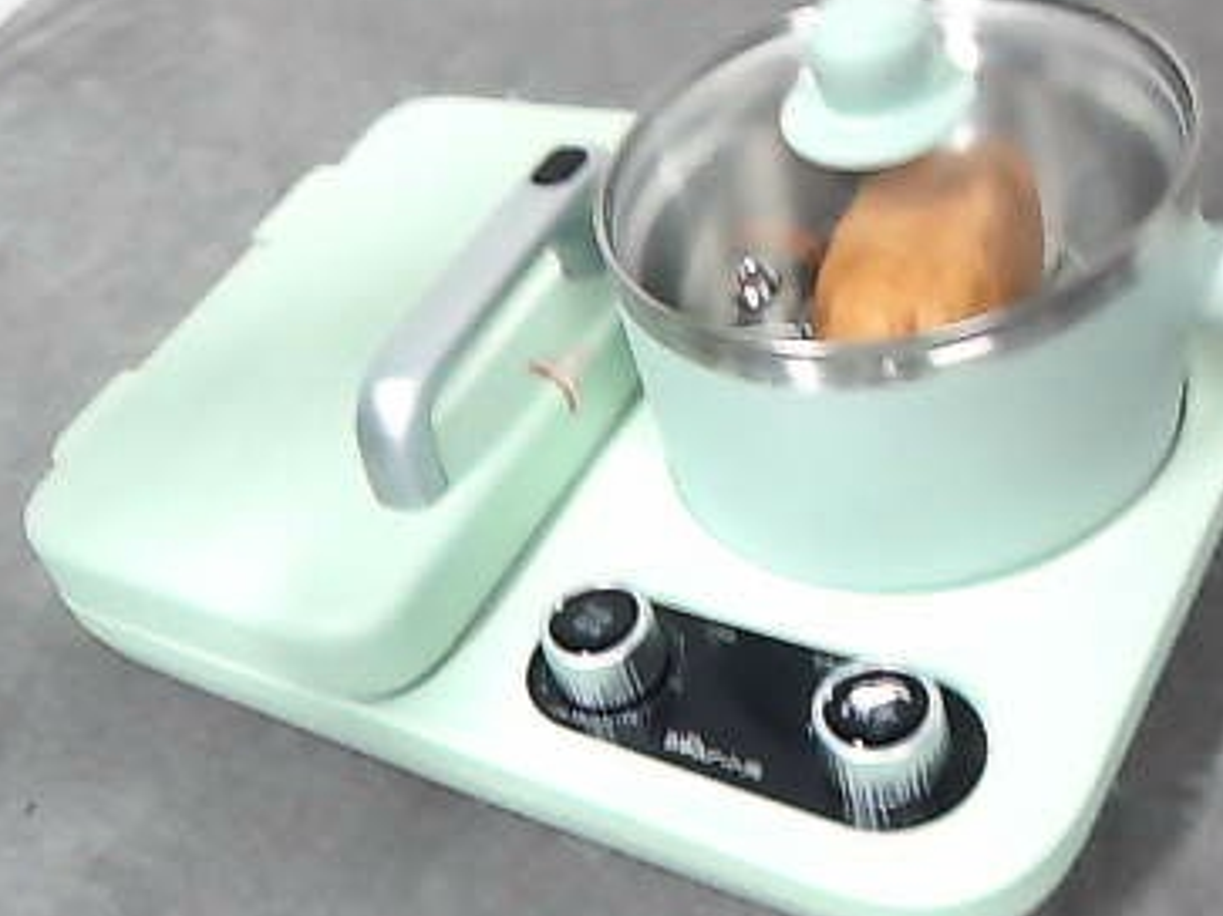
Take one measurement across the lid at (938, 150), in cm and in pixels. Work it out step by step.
Actual size: about 15.5 cm
Edges: (637, 313), (1150, 37)
Size in the image = sqrt((1150 - 637)^2 + (313 - 37)^2) = 583 px
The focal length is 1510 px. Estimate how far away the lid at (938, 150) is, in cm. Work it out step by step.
Depth = focal length * actual size / size in the image = 1510 * 15.5 / 583 = 40.1 cm
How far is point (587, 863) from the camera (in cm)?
46.5
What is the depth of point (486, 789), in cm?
44.8
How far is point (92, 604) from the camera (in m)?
0.510
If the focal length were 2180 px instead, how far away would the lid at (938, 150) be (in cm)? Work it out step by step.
Depth = focal length * actual size / size in the image = 2180 * 15.5 / 583 = 58.0 cm
